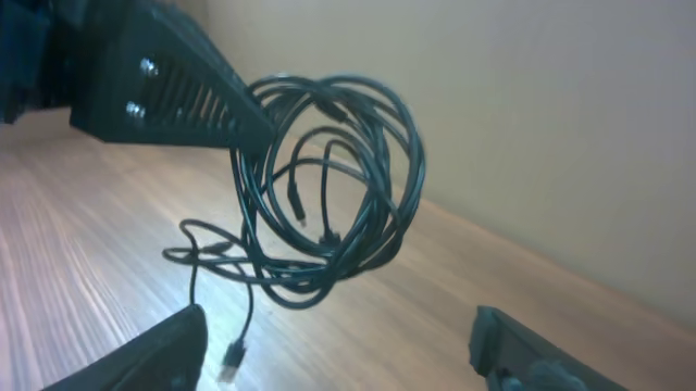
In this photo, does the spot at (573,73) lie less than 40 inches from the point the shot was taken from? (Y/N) Y
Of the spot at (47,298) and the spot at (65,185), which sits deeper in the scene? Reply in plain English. Comparing how far the spot at (47,298) and the spot at (65,185) are from the camera, the farther is the spot at (65,185).
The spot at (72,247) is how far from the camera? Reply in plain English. The camera sees the spot at (72,247) at a depth of 20.6 inches.
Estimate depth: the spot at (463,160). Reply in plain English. The spot at (463,160) is at a depth of 24.3 inches.
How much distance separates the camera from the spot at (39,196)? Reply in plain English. From the viewpoint of this photo, the spot at (39,196) is 24.4 inches away.
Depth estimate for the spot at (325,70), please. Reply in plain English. The estimated depth of the spot at (325,70) from the camera is 29.0 inches.
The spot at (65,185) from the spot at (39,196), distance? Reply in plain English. The estimated distance from the spot at (39,196) to the spot at (65,185) is 1.7 inches.
